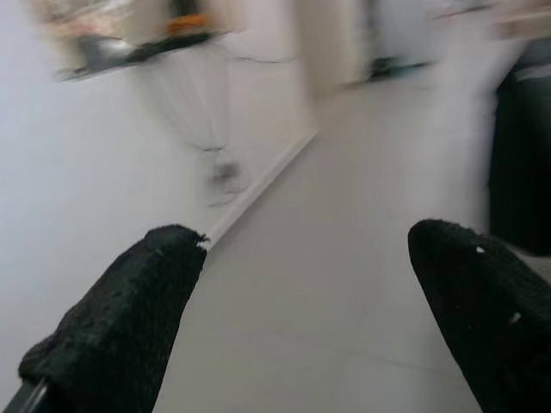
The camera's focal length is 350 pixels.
Question: Find out if the surface at (x=145, y=359) is farther than 10 cm from the camera
A) No
B) Yes
Answer: A

Question: farther from camera: the surface at (x=71, y=70) than the surface at (x=199, y=240)?
A) No
B) Yes
Answer: B

Question: For this image, determine the depth of the surface at (x=95, y=42).
A) 896.9 cm
B) 189.2 cm
C) 412.0 cm
D) 86.9 cm
Answer: D

Question: What's the depth to the surface at (x=421, y=243)?
A) 9.5 cm
B) 5.0 cm
Answer: A

Question: Camera-to-surface at (x=485, y=323) range?
A) 10.3 cm
B) 7.1 cm
C) 15.2 cm
Answer: B

Question: Estimate depth: the surface at (x=40, y=365).
A) 5.6 cm
B) 3.6 cm
Answer: A

Question: For the log: distance between the surface at (x=95, y=42) and the surface at (x=71, y=70)?
A) 9.3 cm
B) 4.3 cm
Answer: A

